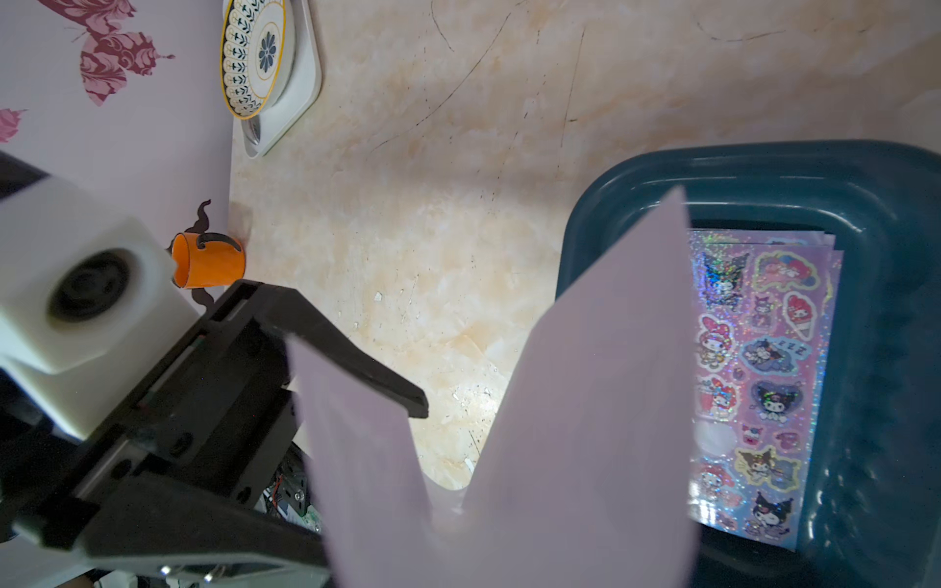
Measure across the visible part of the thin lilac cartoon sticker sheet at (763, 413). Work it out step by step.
Actual size ≈ 17.6 cm
Opposite edges: (761, 541), (766, 231)
Size in the image = √((766 − 761)² + (541 − 231)²) = 310 px
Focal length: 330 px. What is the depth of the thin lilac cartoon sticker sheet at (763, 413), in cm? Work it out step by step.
Depth = focal length × actual size / size in the image = 330 × 17.6 / 310 = 18.7 cm
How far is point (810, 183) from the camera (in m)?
0.171
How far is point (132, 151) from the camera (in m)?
0.564
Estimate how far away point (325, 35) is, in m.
0.445
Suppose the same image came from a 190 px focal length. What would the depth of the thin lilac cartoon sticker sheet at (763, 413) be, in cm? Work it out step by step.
Depth = focal length × actual size / size in the image = 190 × 17.6 / 310 = 10.8 cm
